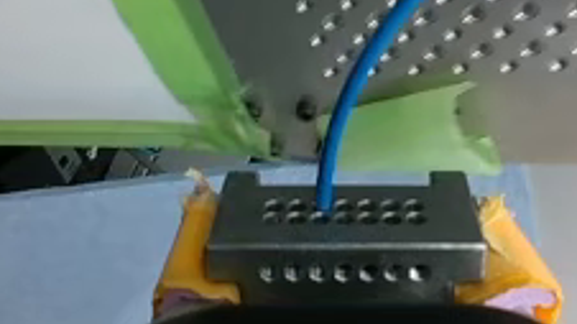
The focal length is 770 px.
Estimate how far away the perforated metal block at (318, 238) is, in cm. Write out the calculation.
Physical size ≈ 4.0 cm
Edge pixels: (208, 238), (483, 238)
Size in pixels = 483 − 208 = 275 px
Depth = focal length × physical size ÷ size in pixels = 770 × 4.0 ÷ 275 = 11.2 cm
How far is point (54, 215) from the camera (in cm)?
45.1
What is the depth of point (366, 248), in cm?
11.0
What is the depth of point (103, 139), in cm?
45.6
